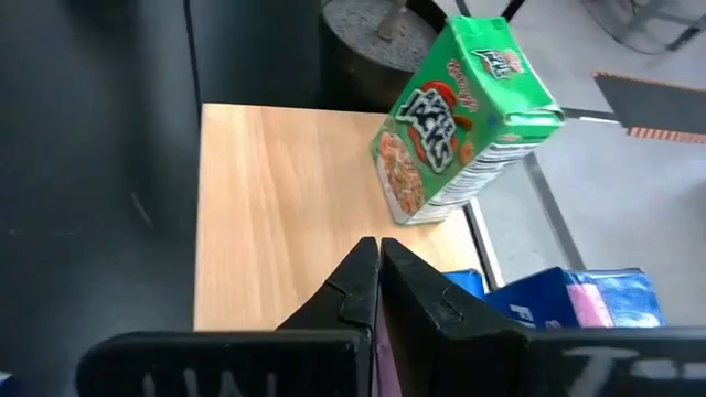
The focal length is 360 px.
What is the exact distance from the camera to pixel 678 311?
4.920 ft

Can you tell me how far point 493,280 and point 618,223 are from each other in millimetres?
1770

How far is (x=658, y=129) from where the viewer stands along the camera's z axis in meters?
2.123

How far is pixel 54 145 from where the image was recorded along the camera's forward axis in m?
0.270

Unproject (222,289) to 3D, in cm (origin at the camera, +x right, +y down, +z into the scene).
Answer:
(-7.8, 5.4, 21.4)

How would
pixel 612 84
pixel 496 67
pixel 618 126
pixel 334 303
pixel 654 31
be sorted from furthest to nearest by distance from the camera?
pixel 654 31
pixel 612 84
pixel 618 126
pixel 496 67
pixel 334 303

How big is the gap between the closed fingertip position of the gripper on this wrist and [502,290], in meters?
0.088

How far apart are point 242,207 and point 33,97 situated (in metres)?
0.204

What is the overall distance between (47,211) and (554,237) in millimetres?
1652

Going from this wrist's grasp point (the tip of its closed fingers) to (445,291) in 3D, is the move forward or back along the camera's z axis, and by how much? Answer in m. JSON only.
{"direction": "back", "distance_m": 0.038}

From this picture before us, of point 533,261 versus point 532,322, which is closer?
point 532,322

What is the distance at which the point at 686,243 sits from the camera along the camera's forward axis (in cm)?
171.2

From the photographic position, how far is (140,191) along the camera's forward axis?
271mm

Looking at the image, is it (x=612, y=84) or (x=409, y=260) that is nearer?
(x=409, y=260)

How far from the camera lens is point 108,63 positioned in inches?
12.53

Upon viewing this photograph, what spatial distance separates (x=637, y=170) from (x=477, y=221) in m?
2.103

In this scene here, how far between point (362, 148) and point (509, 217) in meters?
1.357

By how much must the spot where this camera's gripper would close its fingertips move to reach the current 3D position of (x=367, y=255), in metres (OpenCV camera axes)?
(-0.007, -0.004, -0.018)

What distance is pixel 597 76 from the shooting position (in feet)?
7.335

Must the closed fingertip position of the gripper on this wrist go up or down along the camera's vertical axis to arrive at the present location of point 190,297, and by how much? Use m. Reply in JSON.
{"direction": "down", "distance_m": 0.049}

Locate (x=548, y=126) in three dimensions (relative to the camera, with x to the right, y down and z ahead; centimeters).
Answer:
(9.6, -3.5, 17.4)

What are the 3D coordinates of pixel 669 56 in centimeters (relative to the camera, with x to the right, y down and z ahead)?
(233.1, -104.4, 262.2)

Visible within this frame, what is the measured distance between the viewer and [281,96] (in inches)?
13.93

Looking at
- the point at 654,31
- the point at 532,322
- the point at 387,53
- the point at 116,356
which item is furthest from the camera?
the point at 654,31

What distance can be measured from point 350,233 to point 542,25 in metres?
2.719

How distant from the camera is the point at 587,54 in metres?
2.334
